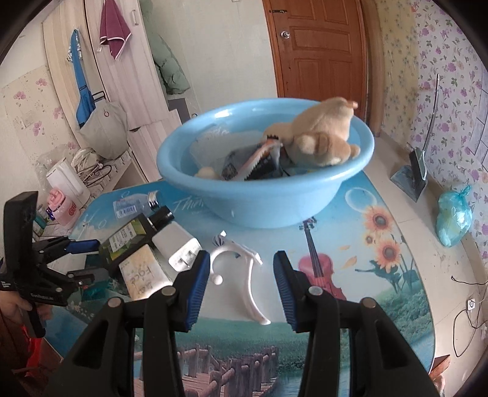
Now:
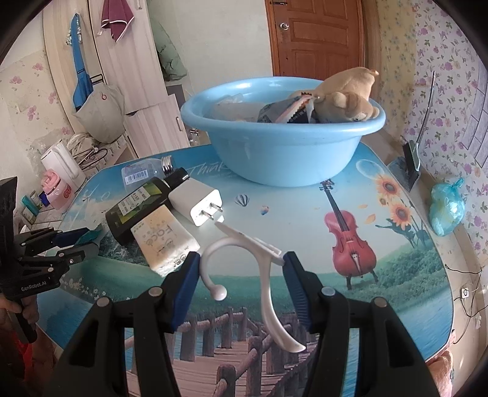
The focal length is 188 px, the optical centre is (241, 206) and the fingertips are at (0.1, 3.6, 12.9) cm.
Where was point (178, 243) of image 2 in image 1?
[155, 285]
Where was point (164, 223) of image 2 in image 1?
[145, 264]
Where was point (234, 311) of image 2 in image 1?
[201, 348]
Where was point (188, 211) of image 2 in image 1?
[168, 258]
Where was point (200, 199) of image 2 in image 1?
[179, 248]
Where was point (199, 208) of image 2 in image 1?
[178, 256]
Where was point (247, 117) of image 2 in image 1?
[220, 158]
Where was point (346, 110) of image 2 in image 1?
[315, 156]
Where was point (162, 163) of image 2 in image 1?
[148, 198]
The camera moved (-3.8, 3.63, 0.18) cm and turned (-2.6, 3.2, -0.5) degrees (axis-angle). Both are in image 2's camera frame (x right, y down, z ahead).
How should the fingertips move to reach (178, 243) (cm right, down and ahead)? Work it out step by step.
Same point in image 1: (155, 285)
Lens distortion: too large to triangulate
Estimated depth ≈ 15.1 cm
Right of the camera ≈ -5.3 cm
Down from the camera ≈ 3.2 cm
Offset = (right, down, depth) - fingertips = (-5.3, 3.2, 15.1) - (0.1, 3.6, 12.9) = (-5.4, -0.4, 2.2) cm
Between the fingers? no
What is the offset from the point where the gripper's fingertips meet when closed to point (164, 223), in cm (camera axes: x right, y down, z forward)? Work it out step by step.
Same point in image 1: (145, 264)
Lens distortion: too large to triangulate
Estimated depth ≈ 16.8 cm
Right of the camera ≈ -7.4 cm
Down from the camera ≈ 1.6 cm
Offset = (right, down, depth) - fingertips = (-7.4, 1.6, 16.8) - (0.1, 3.6, 12.9) = (-7.5, -2.0, 3.9) cm
Between the fingers? no
